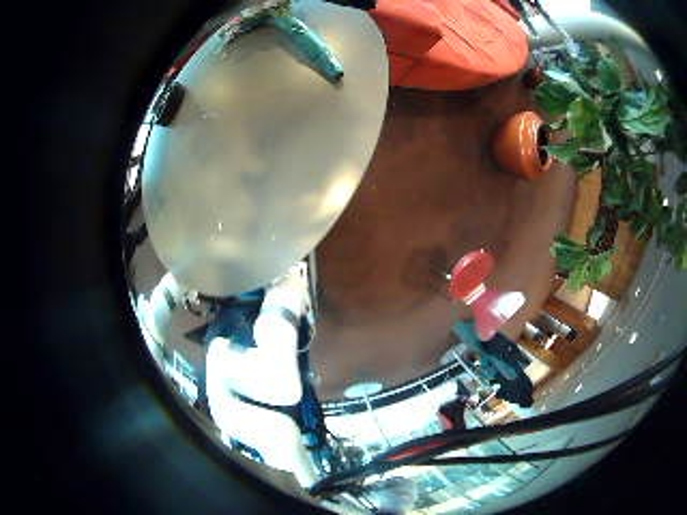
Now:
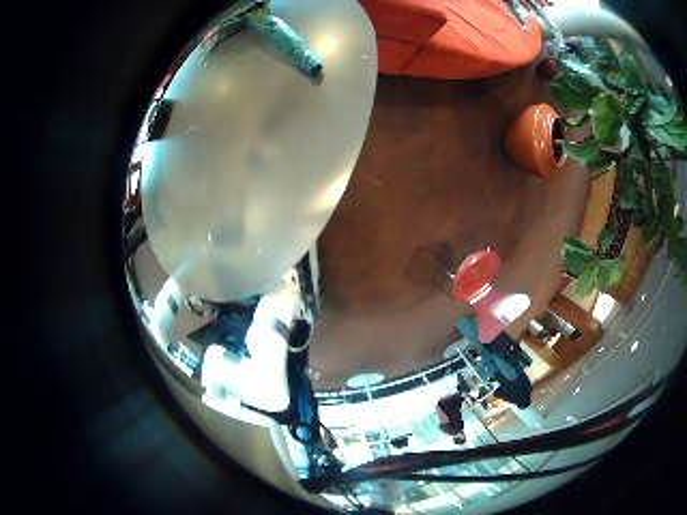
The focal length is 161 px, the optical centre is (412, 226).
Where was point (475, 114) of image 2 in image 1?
[465, 123]
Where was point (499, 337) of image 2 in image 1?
[496, 338]
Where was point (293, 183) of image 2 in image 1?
[310, 177]
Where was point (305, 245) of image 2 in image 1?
[315, 239]
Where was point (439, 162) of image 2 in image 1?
[431, 168]
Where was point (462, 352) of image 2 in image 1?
[460, 358]
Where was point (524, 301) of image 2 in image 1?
[520, 299]
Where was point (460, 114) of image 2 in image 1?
[451, 124]
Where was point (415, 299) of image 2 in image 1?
[412, 304]
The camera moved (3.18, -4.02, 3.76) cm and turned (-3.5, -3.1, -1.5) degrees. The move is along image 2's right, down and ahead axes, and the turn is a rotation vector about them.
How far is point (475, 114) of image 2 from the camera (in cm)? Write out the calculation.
Same point in image 1: (465, 123)
Lens distortion: too large to triangulate
Depth by eye ≈ 109.9 cm
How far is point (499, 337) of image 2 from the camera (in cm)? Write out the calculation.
Same point in image 1: (496, 338)
Lens distortion: too large to triangulate
Depth by eye ≈ 169.4 cm
